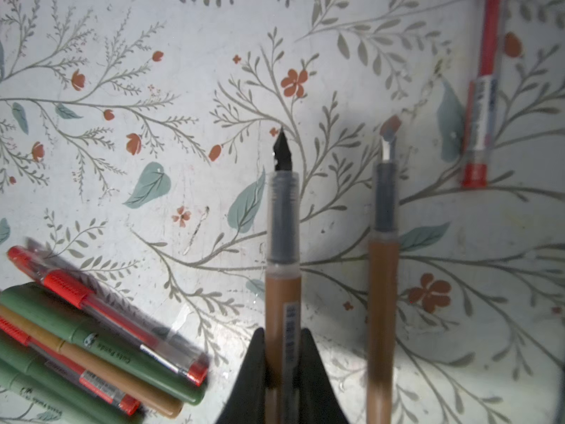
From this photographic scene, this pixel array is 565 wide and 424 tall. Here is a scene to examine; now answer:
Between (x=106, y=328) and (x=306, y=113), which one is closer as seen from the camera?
(x=306, y=113)

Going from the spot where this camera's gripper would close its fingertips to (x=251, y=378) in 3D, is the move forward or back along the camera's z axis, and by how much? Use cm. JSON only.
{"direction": "back", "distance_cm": 2.5}

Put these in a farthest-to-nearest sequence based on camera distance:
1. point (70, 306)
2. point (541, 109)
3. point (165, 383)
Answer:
1. point (70, 306)
2. point (165, 383)
3. point (541, 109)

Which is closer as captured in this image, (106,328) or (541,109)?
(541,109)

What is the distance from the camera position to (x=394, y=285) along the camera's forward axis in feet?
0.319

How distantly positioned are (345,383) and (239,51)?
0.447 ft

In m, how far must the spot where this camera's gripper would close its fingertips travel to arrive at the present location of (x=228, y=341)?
0.047

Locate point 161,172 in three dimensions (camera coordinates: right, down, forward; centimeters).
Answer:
(-6.8, -2.1, 13.3)

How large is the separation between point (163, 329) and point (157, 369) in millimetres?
18

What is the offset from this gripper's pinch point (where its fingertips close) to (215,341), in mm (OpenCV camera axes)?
(-38, 16, 34)

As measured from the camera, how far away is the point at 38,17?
0.152m

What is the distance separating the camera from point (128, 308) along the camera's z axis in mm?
145

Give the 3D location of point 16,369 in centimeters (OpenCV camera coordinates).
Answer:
(-17.5, 9.6, 15.9)

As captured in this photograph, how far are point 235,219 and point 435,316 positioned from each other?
0.326ft

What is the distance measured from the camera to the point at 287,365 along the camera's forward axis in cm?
7.5

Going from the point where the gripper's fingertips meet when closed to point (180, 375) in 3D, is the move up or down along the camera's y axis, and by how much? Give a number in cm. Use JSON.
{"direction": "down", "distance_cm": 3.1}

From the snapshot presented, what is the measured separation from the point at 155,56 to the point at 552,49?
0.178 m

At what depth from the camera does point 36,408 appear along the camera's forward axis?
0.170 m

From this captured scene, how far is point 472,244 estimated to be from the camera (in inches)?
3.77

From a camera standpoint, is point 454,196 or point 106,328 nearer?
point 454,196

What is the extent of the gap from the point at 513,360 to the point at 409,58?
0.401ft

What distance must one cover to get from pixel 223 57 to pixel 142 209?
0.294ft

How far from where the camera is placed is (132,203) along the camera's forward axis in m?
0.139

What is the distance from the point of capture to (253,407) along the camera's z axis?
0.062 meters

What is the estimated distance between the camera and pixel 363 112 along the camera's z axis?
0.104m

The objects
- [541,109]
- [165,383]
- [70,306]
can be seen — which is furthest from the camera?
[70,306]

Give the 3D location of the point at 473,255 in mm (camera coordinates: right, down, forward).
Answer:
(78, 16, 96)
